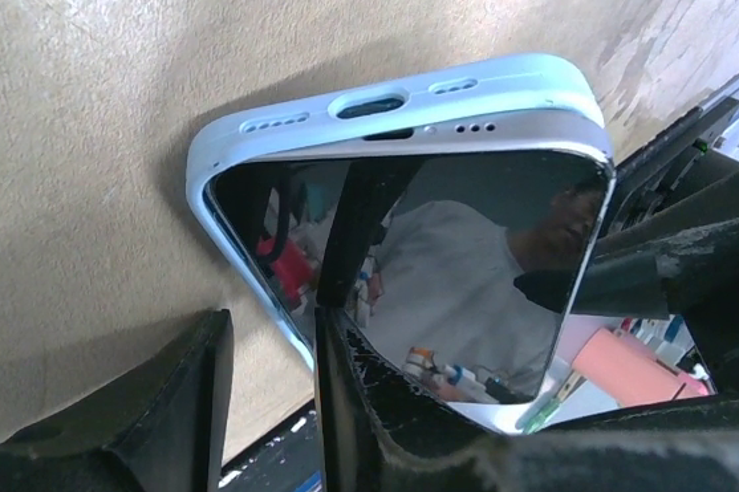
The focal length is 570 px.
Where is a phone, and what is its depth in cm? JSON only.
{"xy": [480, 167], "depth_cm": 10.4}
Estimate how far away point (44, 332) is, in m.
0.113
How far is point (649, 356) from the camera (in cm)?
68.9
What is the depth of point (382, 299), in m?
0.140
